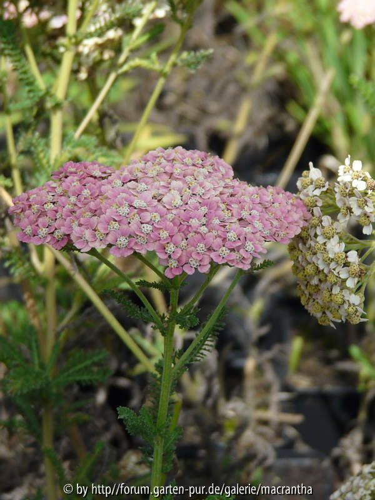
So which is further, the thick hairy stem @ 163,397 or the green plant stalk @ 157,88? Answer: The green plant stalk.
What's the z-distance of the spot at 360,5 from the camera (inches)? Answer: Roughly 16.7 inches.
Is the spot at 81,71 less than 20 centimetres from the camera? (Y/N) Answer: N.
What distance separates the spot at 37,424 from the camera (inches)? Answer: Roughly 13.5 inches.
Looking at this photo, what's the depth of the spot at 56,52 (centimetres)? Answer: Roughly 37.9 centimetres.
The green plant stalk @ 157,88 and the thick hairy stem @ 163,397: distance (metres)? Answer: Roughly 0.125 metres.
